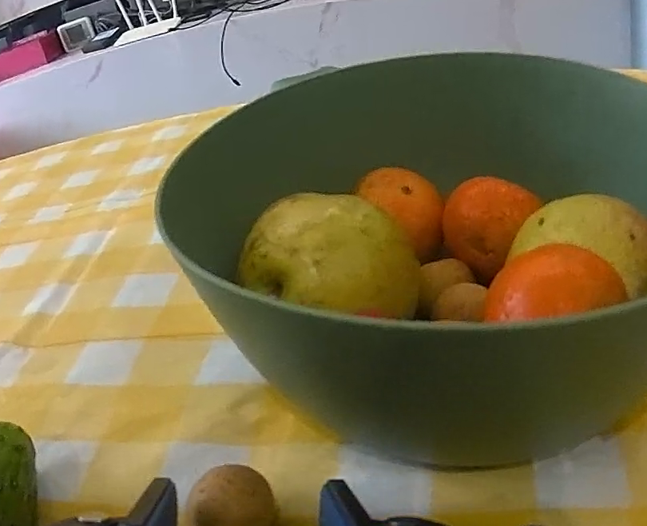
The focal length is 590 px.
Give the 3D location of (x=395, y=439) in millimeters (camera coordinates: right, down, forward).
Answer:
(20, 46, 154)

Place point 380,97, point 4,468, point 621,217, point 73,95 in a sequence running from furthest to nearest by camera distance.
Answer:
point 73,95 > point 380,97 > point 621,217 > point 4,468

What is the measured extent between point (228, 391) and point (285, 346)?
0.091 meters

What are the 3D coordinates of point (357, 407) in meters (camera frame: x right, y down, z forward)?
(0.009, 0.035, 0.145)

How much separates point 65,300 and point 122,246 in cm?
5.1

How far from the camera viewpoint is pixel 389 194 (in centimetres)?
24.7

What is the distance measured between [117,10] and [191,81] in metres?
0.433

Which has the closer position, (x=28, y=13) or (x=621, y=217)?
(x=621, y=217)

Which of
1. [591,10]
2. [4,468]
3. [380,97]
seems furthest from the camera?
[591,10]

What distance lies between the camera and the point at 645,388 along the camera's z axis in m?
0.142

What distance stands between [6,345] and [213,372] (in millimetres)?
123

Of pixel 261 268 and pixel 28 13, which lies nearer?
pixel 261 268

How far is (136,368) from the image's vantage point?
0.241m

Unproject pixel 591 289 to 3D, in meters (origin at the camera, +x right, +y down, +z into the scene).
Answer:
(0.065, 0.005, 0.136)

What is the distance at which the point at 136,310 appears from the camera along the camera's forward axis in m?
0.277

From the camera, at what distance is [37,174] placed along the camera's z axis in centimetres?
48.5

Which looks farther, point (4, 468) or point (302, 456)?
point (302, 456)

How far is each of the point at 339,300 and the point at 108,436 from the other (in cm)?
10.4

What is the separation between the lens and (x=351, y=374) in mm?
133

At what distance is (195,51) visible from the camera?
1593mm

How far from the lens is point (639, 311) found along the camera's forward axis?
0.108 metres

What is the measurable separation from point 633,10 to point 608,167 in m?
1.444

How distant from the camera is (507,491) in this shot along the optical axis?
0.539 feet
